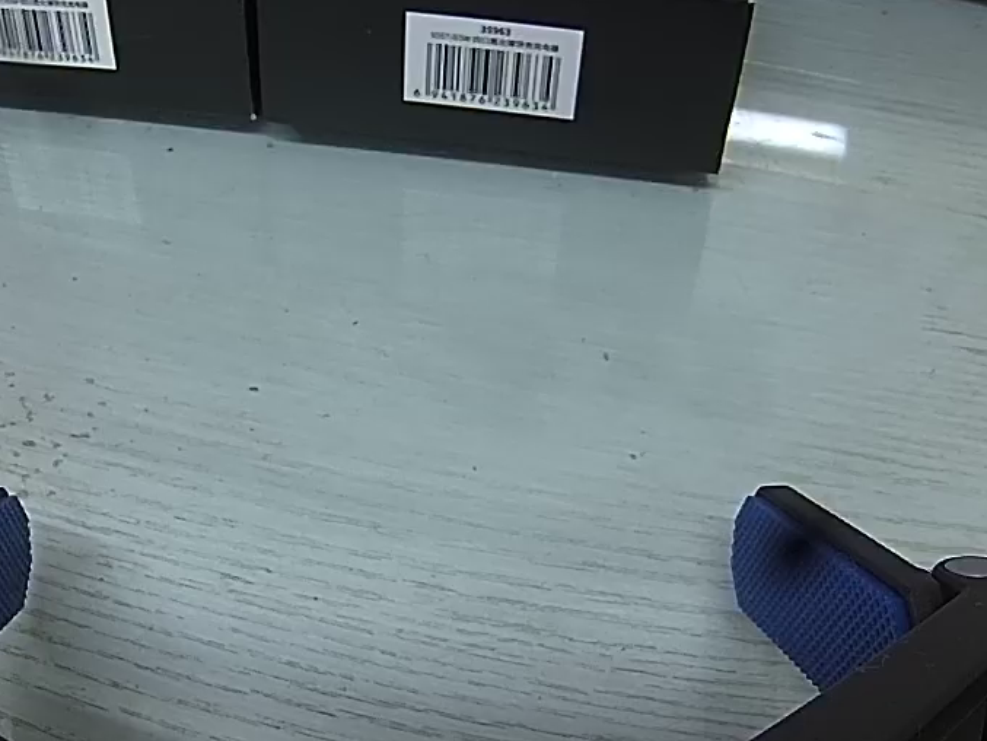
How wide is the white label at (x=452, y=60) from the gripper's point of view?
roughly 19mm

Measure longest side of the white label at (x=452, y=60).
roughly 36mm

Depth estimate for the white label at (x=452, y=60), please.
roughly 224mm

